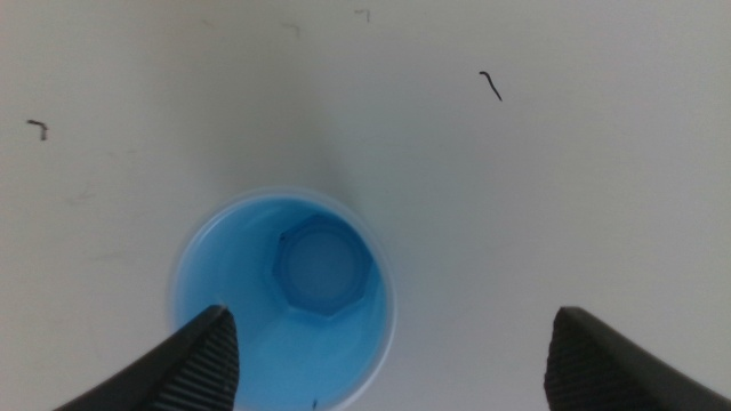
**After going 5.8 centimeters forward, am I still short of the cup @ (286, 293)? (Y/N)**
Y

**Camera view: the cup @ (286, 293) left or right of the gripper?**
I'm going with left.

